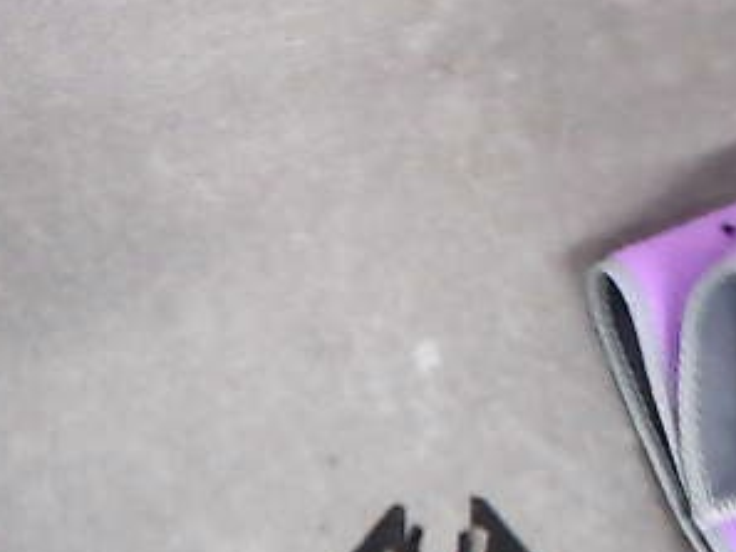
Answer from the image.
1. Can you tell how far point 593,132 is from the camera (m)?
0.374 m from the camera.
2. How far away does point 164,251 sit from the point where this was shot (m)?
Depth: 0.349 m.
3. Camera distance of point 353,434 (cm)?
Approximately 34.5 cm.
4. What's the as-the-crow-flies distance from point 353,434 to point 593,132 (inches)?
About 5.1 in.
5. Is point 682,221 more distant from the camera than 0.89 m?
no
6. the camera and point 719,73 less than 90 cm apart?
yes
